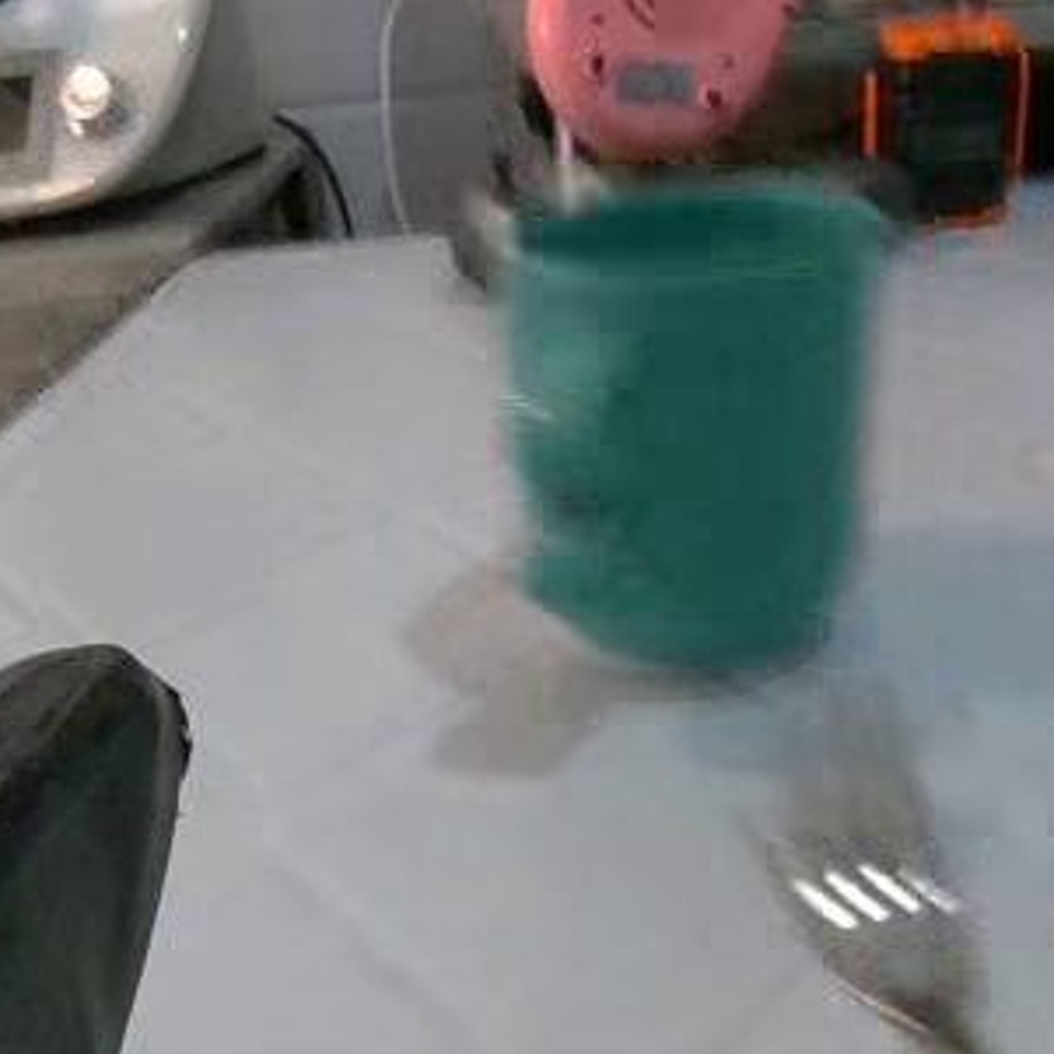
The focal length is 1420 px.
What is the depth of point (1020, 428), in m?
0.427
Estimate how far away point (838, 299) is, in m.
0.260
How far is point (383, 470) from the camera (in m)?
0.448
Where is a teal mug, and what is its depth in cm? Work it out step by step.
Pixel: (761, 327)
Opposite edges: (516, 428), (863, 428)
Size in the image = 863 - 516 = 347 px
Physical size ~ 6.8 cm
Depth = focal length * physical size / size in the image = 1420 * 6.8 / 347 = 27.8 cm
